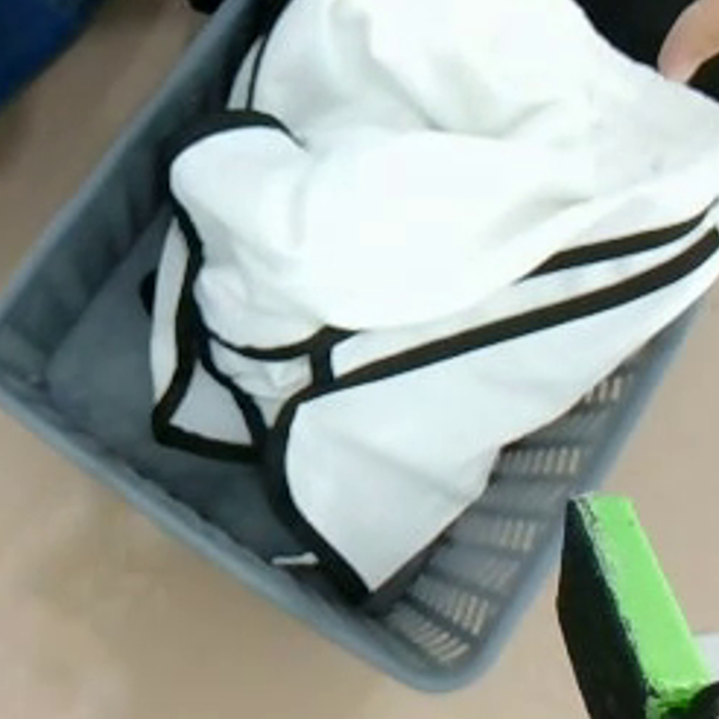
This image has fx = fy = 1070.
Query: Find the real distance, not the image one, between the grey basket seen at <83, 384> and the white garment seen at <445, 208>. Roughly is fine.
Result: ~0.20 meters.
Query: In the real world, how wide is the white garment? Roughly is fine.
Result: ~0.18 meters.
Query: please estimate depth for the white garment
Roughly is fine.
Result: ~0.38 meters.
